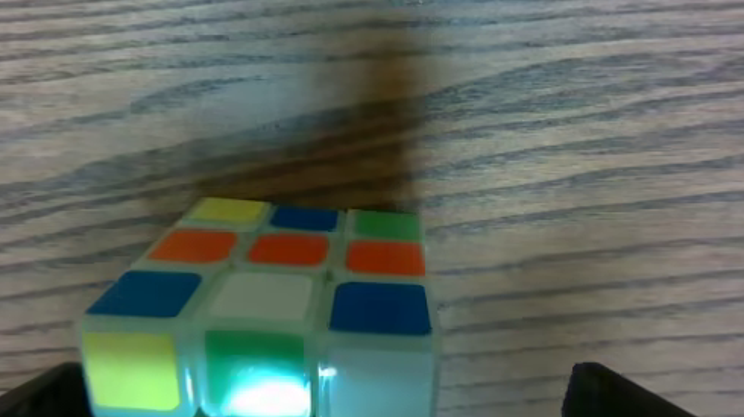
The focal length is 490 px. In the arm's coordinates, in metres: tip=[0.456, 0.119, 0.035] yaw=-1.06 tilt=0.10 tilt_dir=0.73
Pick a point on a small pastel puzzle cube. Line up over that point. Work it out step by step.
Small pastel puzzle cube: pixel (261, 331)
Spot straight below the gripper: (322, 391)
Offset right in the image ≈ -0.008 m
Offset up in the image ≈ 0.022 m
Image right, in the arm's axes = (cos(yaw), sin(yaw)) = (cos(-1.06), sin(-1.06)) = (0.489, -0.872)
Image up, in the arm's axes = (-sin(yaw), cos(yaw)) = (0.872, 0.489)
Move = offset right · image right + offset up · image up = -0.008 · (0.489, -0.872) + 0.022 · (0.872, 0.489) = (0.015, 0.018) m
Target = tip + move = (0.456, 0.119) + (0.015, 0.018) = (0.471, 0.137) m
Length of the move = √(0.015² + 0.018²) = 0.023 m
Already lined up (within 0.02 m)? 0.023 ≥ 0.02, so no
